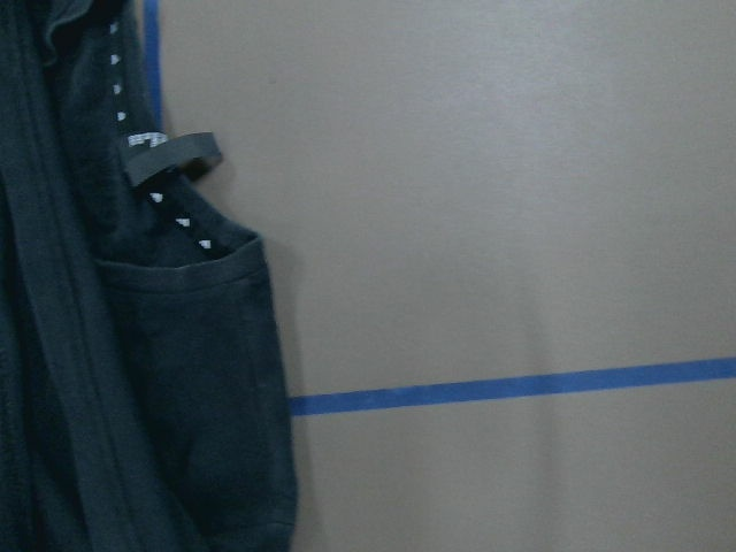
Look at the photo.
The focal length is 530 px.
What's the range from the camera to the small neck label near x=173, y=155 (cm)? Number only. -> 29.8
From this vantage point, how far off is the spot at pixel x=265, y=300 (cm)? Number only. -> 28.2
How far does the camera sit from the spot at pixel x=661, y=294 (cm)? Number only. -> 26.9
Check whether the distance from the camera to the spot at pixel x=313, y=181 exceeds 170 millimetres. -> Yes.
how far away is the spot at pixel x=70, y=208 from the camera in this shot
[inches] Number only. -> 11.8
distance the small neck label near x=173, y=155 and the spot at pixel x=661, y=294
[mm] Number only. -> 271
